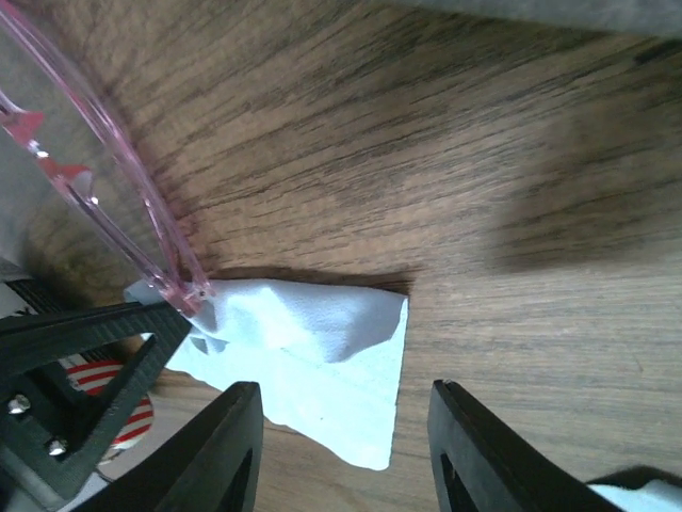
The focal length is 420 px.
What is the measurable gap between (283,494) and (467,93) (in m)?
0.277

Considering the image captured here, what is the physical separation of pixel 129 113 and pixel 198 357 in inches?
5.05

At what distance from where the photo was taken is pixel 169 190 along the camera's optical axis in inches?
6.11

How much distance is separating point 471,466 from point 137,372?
14.2 centimetres

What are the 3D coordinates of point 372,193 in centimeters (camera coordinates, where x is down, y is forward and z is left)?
(-1.7, 11.2, -0.9)

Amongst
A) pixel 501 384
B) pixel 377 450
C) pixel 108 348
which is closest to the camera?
pixel 501 384

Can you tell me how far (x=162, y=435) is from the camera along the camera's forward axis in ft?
1.123

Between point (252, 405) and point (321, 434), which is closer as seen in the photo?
point (252, 405)

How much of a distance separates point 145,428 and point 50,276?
0.117 metres

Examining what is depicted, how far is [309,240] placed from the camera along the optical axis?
133mm

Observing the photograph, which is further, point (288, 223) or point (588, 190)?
point (288, 223)

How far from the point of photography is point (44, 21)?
139 millimetres

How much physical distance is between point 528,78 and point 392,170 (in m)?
0.036

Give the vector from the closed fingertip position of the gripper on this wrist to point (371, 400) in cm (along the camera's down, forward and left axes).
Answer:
(2.2, 6.8, -1.1)

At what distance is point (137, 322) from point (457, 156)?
0.139 metres

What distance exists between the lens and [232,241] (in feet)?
0.502

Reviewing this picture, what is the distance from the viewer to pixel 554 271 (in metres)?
0.098

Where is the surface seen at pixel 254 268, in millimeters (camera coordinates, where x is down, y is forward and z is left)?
(5, 155, 32)

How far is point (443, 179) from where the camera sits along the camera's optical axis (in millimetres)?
100

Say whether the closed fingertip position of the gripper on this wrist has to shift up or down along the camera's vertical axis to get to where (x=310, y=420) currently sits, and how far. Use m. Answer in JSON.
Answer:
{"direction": "down", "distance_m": 0.044}

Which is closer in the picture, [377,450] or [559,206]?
[559,206]

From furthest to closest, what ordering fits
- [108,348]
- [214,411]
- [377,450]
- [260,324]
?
[108,348], [377,450], [260,324], [214,411]

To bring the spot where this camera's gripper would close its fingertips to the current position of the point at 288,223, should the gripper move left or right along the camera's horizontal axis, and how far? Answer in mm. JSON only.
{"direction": "left", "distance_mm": 18}

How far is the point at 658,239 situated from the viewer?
84 millimetres

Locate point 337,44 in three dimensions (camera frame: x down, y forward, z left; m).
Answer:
(-0.048, 0.094, 0.000)

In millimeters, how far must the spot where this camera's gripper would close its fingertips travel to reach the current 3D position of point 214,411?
31

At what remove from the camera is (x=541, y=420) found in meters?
0.126
